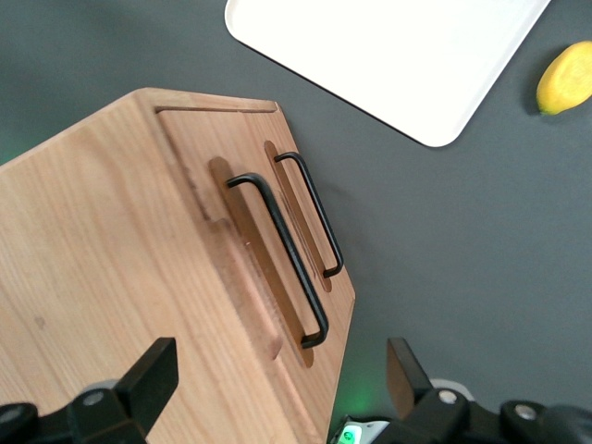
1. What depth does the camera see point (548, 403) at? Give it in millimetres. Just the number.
580
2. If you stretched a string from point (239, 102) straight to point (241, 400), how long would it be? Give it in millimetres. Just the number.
304
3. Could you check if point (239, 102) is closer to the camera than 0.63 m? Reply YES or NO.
YES
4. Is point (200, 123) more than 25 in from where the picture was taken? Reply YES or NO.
NO
